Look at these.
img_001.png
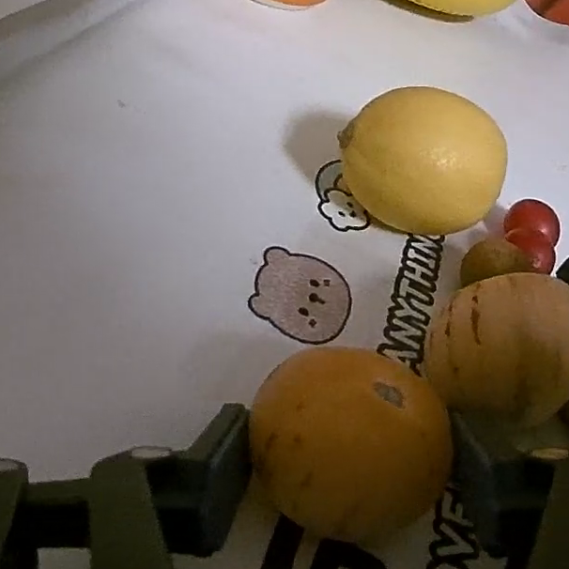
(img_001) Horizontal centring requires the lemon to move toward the left.
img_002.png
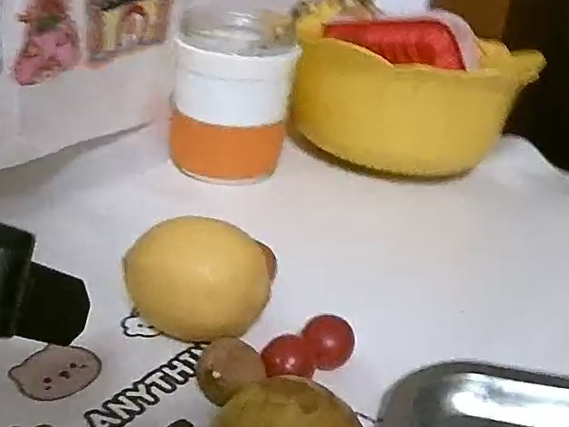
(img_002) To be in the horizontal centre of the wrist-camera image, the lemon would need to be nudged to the right.
